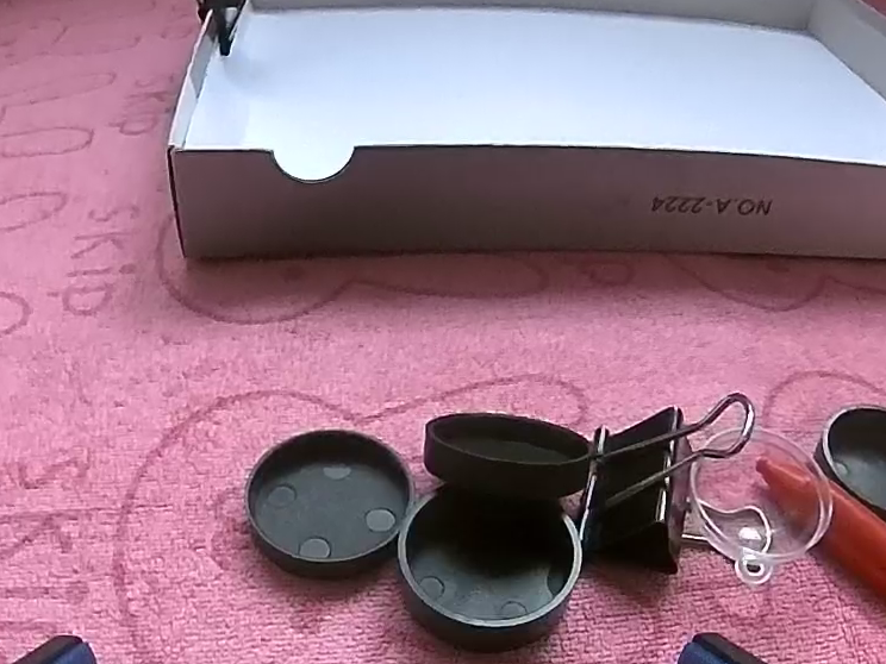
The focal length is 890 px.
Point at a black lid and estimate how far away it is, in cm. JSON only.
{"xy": [326, 500], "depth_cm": 18.0}
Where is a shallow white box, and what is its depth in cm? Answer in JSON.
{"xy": [399, 92], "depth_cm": 32.1}
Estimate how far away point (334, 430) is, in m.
0.19
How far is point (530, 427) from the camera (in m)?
0.18
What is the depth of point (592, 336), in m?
0.22
